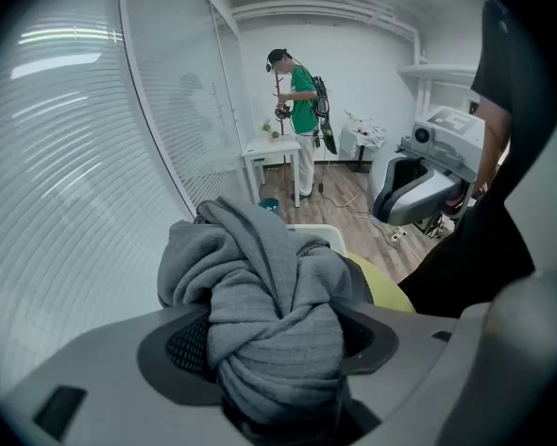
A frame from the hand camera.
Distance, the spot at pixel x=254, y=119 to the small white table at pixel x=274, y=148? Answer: Around 136 centimeters.
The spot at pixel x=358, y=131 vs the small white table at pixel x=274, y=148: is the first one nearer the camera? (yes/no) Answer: No.
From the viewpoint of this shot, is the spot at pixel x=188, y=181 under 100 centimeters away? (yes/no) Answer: Yes.
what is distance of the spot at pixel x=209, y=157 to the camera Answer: Around 79 centimeters.
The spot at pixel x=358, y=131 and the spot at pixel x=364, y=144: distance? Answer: Around 29 centimeters.
